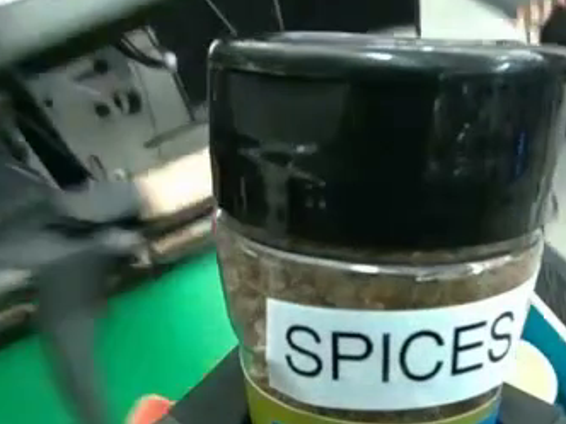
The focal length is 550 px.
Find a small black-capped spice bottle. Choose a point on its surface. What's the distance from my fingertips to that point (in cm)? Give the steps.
Where the fingertips would meet: at (346, 368), depth ≈ 10.9 cm
Small black-capped spice bottle: at (384, 135), depth ≈ 5.8 cm
Forward = object depth - fingertip depth = 5.8 - 10.9 = -5.1 cm
Right of the fingertips ≈ -0.1 cm
Down from the fingertips ≈ -3.3 cm
Distance = √(forward² + right² + down²) = √((-5.1)² + (-0.1)² + (-3.3)²) = 6.1 cm
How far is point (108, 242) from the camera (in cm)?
20.4
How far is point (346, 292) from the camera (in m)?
0.065
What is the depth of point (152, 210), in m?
0.683
